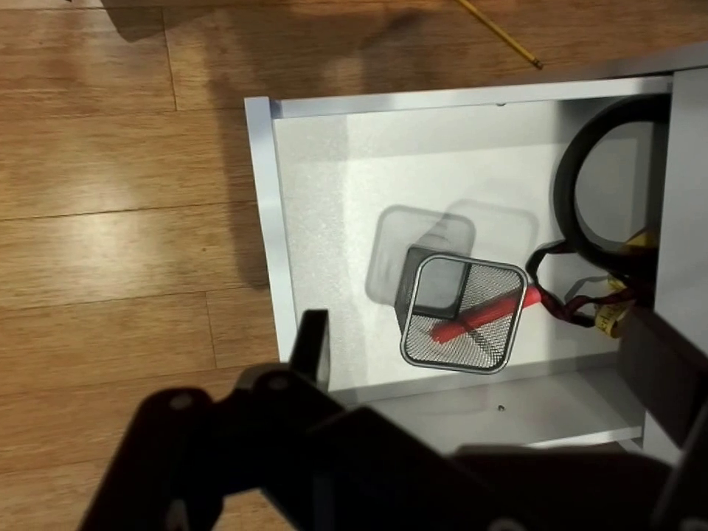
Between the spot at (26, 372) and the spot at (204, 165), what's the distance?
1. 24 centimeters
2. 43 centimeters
2. 43 centimeters

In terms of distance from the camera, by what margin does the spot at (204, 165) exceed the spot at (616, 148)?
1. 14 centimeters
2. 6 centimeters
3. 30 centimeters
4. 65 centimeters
3. 30 centimeters

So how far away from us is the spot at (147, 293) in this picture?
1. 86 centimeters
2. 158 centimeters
1. 86 centimeters

